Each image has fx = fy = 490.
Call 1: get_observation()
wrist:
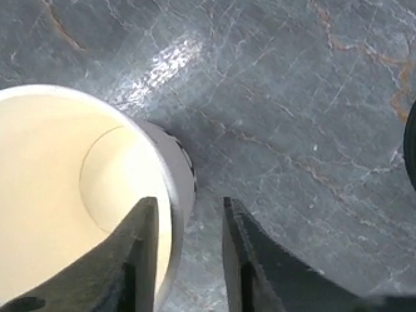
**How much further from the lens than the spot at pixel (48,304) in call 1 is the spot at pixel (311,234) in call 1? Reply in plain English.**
Something like 17.5 cm.

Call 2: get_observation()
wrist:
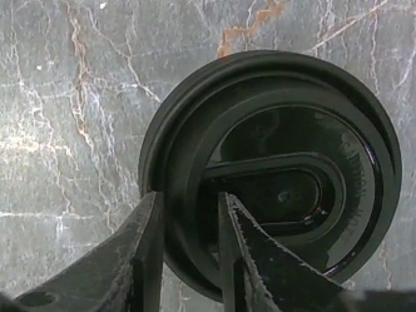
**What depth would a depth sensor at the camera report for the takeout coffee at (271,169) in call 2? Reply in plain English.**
The camera is 15.3 cm from the takeout coffee at (271,169) in call 2.

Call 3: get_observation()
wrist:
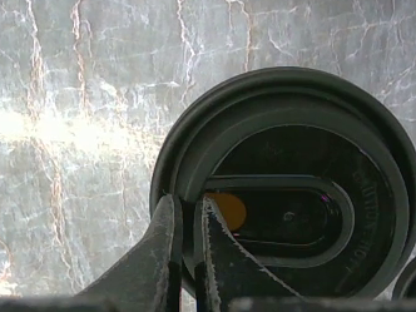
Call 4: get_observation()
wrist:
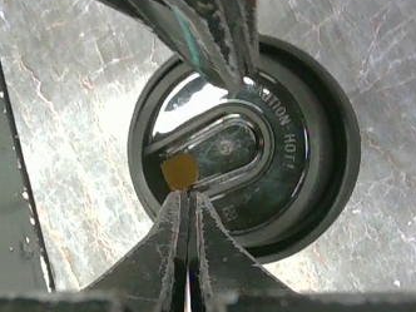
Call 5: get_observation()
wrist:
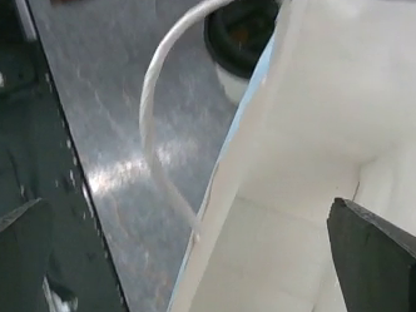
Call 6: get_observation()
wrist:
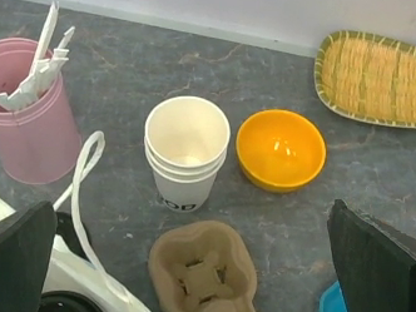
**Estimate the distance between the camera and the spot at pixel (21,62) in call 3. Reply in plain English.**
Looks like 26.9 cm.

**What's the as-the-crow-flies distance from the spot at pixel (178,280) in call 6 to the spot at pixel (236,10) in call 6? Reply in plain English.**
The distance is about 43.3 cm.

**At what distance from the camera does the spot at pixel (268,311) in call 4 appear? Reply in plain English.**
Depth: 3.4 cm.

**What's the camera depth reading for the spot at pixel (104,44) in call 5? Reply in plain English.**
It's about 51.1 cm away.

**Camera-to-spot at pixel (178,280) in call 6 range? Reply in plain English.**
Close to 55.5 cm.

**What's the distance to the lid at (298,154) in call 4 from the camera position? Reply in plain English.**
16.6 cm, roughly.

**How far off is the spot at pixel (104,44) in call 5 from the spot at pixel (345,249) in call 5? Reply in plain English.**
Somewhere around 42.7 cm.

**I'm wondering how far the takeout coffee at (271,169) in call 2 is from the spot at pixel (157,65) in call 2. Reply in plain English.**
Approximately 5.3 cm.

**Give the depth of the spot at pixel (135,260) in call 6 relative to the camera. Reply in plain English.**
58.3 cm from the camera.

